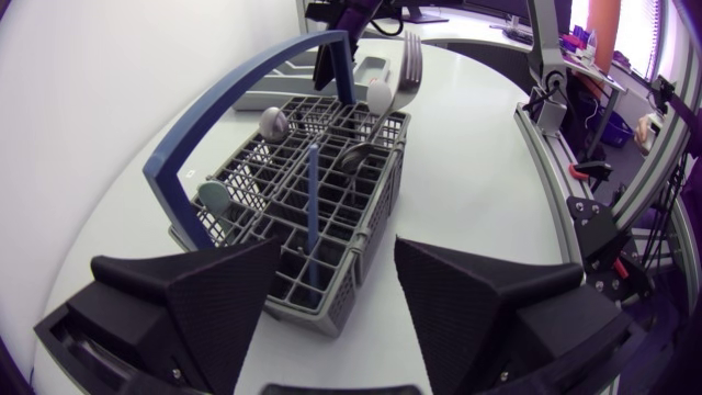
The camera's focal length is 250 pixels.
Prompt: Point (200, 194) is how far from point (259, 250)?
a. 11 cm b. 22 cm
Response: a

Prompt: Depth reading at point (228, 165)?
a. 40 cm b. 22 cm
Response: b

Prompt: Along the viewing direction, how far away is point (200, 194)?
a. 27 cm b. 44 cm c. 17 cm
Response: c

Prompt: how far away is point (551, 148) from the camera in this shot
a. 32 cm b. 65 cm c. 16 cm d. 133 cm
Response: a

